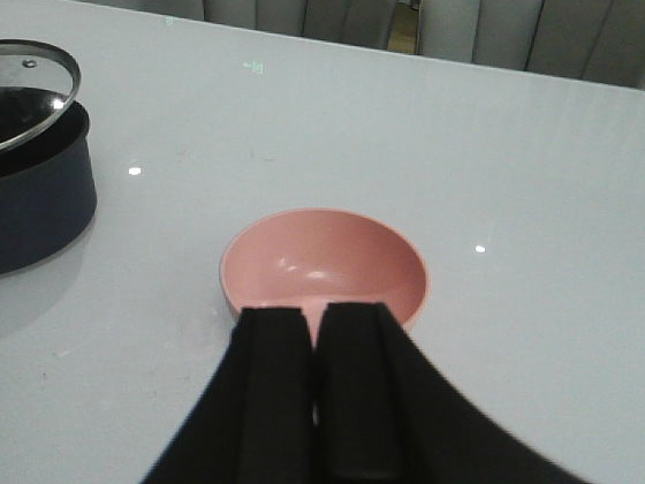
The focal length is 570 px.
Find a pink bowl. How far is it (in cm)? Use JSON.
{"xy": [312, 258], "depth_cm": 41.4}
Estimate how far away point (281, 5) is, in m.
1.392
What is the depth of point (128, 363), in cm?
37.1
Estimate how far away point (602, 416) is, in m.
0.352
